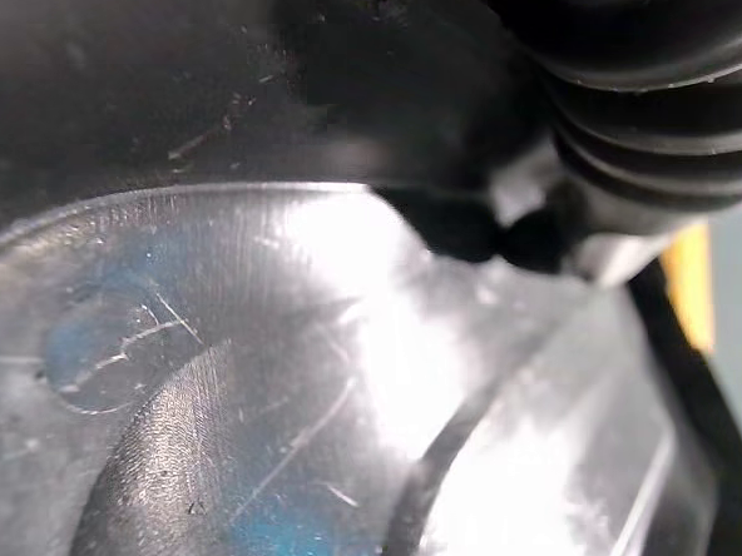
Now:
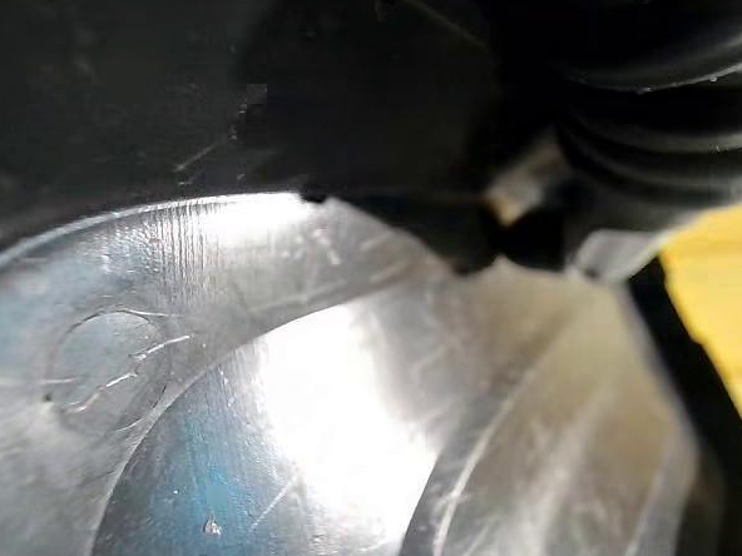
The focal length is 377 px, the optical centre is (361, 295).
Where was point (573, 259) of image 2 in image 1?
on the gripper
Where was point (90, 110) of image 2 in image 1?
on the gripper
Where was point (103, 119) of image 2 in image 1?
on the gripper
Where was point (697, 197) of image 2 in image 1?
on the gripper
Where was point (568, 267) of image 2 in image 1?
on the gripper
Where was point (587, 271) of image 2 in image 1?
on the gripper
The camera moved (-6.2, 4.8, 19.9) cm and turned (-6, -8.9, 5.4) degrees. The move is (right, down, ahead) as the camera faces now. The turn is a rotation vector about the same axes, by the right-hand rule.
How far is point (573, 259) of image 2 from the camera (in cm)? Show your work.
Match in image 1: it moves with the camera, so can't triangulate
Depth ≈ 7.3 cm
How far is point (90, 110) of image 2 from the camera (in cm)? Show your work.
Match in image 1: it moves with the camera, so can't triangulate
Depth ≈ 5.3 cm
